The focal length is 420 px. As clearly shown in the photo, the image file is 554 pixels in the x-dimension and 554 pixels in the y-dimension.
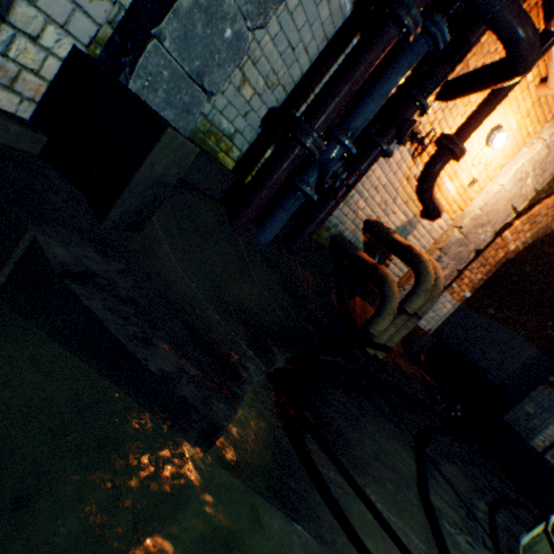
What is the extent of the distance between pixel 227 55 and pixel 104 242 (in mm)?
1318

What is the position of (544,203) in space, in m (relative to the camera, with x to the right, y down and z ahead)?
(4.03, -1.07, 6.73)

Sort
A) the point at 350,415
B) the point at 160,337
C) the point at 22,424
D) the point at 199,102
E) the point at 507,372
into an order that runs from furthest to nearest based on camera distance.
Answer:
the point at 507,372, the point at 350,415, the point at 199,102, the point at 160,337, the point at 22,424

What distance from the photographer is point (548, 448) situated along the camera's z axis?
8116 millimetres

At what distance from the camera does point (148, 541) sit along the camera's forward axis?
0.98 metres

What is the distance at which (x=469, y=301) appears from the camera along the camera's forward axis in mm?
13705

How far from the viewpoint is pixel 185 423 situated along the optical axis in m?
1.32

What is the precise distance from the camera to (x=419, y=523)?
2.13m

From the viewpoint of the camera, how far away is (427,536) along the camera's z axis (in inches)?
81.0

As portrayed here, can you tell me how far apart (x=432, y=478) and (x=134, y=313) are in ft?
8.54

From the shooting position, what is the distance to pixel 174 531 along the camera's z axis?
1054 mm

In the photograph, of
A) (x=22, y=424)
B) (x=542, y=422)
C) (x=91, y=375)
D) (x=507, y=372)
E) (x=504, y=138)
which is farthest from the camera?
(x=507, y=372)

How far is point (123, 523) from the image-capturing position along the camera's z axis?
97cm

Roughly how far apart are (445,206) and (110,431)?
19.6 feet

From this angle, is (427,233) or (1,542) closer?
(1,542)

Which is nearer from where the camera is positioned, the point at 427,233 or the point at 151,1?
the point at 151,1

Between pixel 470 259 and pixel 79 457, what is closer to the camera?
pixel 79 457

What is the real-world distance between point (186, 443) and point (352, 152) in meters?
3.10

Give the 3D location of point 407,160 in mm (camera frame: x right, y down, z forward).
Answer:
(1562, -1371, 5314)

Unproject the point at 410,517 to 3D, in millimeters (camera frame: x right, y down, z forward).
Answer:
(691, 1256, 2098)

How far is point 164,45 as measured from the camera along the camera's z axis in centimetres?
194

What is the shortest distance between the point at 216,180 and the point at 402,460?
96.0 inches

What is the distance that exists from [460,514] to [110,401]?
2603 mm
